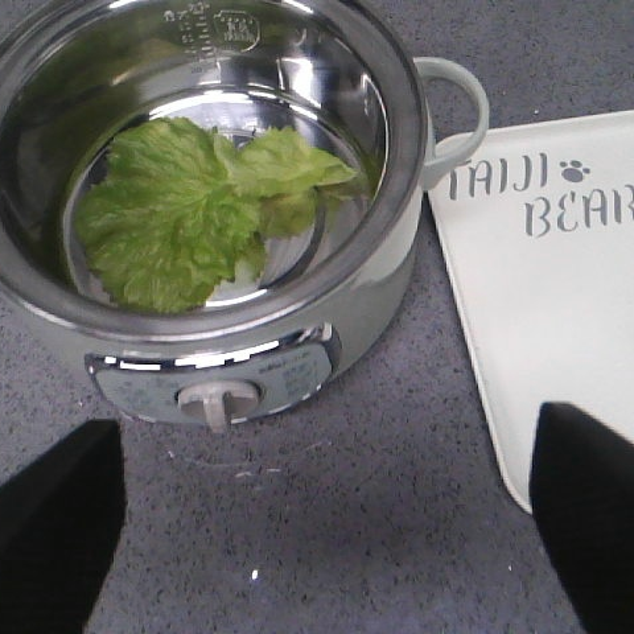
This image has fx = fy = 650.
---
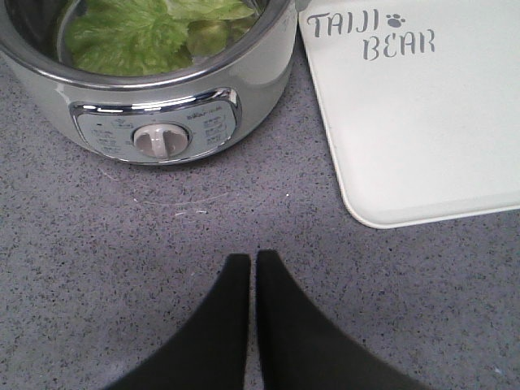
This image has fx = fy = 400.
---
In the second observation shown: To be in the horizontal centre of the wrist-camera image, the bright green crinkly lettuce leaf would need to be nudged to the right.
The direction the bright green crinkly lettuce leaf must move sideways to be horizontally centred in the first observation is right.
